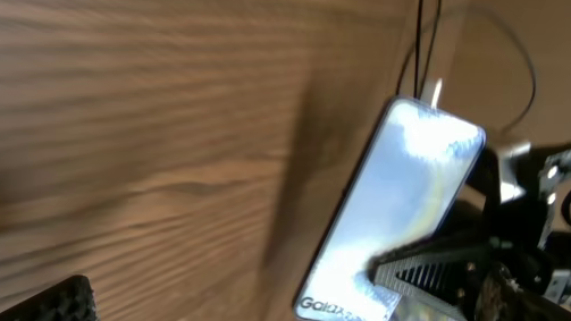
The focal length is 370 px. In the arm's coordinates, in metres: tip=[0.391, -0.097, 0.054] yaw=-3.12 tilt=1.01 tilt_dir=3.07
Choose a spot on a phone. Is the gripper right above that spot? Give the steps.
Phone: at (423, 149)
Where the gripper would land: (103, 209)
Offset right in the picture: about 0.161 m
Offset up in the picture: about -0.025 m (measured parallel to the ground, though from here the point appears above the landing spot)
Picture right, in the arm's axes = (cos(yaw), sin(yaw)) = (cos(-3.12), sin(-3.12)) = (-1.000, -0.022)
Picture up, in the arm's axes = (-sin(yaw), cos(yaw)) = (0.022, -1.000)
Move = offset right * picture right + offset up * picture up = 0.161 * (-1.000, -0.022) + (-0.025) * (0.022, -1.000) = (-0.162, 0.021) m
Target = tip + move = (0.391, -0.097) + (-0.162, 0.021) = (0.229, -0.076) m
Length of the move = sqrt((-0.162)^2 + 0.021^2) = 0.163 m
Lined up (within 0.02 m)? 0.163 >= 0.02, so no
